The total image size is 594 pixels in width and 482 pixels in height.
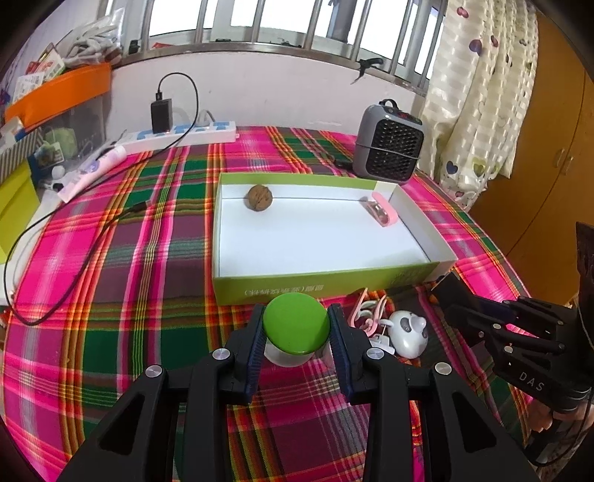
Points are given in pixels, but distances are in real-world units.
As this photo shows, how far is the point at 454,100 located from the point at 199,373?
2.869ft

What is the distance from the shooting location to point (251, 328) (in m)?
0.09

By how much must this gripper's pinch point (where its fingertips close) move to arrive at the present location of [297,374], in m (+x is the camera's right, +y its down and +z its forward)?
(0.001, 0.049, 0.010)

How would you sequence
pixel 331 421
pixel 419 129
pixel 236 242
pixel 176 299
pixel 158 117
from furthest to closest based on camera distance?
pixel 158 117
pixel 419 129
pixel 236 242
pixel 176 299
pixel 331 421

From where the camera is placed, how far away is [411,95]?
550 mm

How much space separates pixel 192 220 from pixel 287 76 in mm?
479

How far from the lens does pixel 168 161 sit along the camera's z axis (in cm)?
31.3

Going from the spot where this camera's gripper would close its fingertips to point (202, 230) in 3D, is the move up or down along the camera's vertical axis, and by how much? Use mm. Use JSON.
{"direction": "up", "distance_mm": 57}

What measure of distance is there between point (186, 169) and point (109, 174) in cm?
14.9

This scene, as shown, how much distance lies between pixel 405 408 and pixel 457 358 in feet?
0.57

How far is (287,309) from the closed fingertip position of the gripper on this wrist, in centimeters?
2.5

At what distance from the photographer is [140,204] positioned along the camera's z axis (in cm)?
21.9

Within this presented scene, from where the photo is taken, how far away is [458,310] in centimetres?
14.0

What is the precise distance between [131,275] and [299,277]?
15.0 cm

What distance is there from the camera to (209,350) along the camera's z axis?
5.52 inches

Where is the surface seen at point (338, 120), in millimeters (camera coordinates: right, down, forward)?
(119, -381, 578)

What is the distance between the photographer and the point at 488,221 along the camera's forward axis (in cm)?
77.7

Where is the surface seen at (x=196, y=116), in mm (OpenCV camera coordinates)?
(-240, -324, 436)

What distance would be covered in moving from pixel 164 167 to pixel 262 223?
207 mm

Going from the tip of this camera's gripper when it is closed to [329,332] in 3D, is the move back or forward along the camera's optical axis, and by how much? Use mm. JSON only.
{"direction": "back", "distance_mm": 29}

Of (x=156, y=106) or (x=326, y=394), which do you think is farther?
(x=156, y=106)

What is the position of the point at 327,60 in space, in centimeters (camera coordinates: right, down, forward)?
(7.9, -50.1, 43.9)

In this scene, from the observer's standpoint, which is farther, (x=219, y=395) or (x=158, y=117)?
(x=158, y=117)

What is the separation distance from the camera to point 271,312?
105 millimetres

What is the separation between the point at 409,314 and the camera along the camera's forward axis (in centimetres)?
16.5

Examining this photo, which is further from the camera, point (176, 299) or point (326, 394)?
point (176, 299)

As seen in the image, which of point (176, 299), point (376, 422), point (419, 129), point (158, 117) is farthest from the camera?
point (158, 117)
